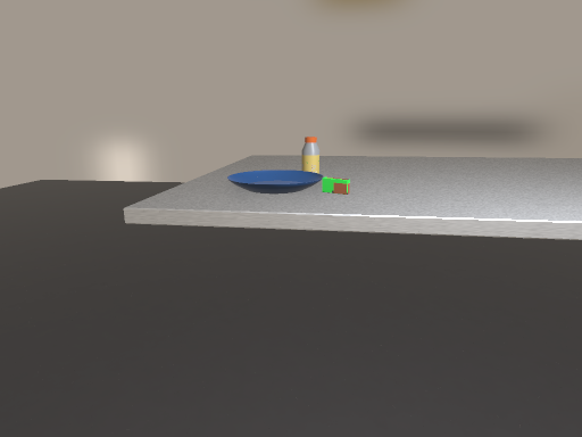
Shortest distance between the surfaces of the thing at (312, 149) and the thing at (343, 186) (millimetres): 141 millimetres
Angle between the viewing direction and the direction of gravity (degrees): 75 deg
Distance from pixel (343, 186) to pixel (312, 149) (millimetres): 197 millimetres
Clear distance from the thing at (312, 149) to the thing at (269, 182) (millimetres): 20 millimetres
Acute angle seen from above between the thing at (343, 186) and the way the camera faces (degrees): 57 deg
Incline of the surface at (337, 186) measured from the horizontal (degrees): 89 deg
